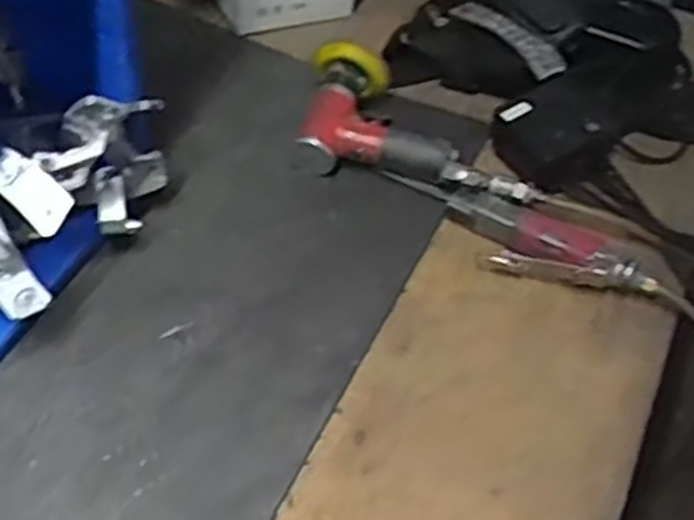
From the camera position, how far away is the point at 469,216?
718mm

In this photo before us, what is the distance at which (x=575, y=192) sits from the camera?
0.751 meters

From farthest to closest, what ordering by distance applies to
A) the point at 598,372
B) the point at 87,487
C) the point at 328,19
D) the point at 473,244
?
the point at 328,19 → the point at 473,244 → the point at 598,372 → the point at 87,487

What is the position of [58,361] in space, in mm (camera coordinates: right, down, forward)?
(-203, 71, 608)

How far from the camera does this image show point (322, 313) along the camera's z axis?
2.159ft

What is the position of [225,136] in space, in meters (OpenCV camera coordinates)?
(-0.111, -0.112, 0.794)

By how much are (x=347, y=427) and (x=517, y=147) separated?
0.284 meters

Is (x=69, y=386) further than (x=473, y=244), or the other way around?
(x=473, y=244)

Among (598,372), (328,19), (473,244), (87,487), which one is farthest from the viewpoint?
(328,19)

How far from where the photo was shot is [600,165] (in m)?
0.759

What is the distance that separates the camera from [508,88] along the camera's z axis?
0.831 metres

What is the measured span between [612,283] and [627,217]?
0.249 feet

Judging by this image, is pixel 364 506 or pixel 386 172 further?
pixel 386 172

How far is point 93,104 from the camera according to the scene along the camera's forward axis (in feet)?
1.872

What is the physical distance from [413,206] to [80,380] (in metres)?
0.304

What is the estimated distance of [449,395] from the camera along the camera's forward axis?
0.626 meters

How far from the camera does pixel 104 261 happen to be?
0.673 m

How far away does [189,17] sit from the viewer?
0.872m

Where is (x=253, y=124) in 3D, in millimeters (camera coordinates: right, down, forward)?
(-86, -124, 797)

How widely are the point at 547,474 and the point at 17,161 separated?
405 millimetres

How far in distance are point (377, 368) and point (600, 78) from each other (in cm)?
34.2

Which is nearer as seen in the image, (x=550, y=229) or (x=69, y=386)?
(x=69, y=386)

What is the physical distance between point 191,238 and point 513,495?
12.47 inches
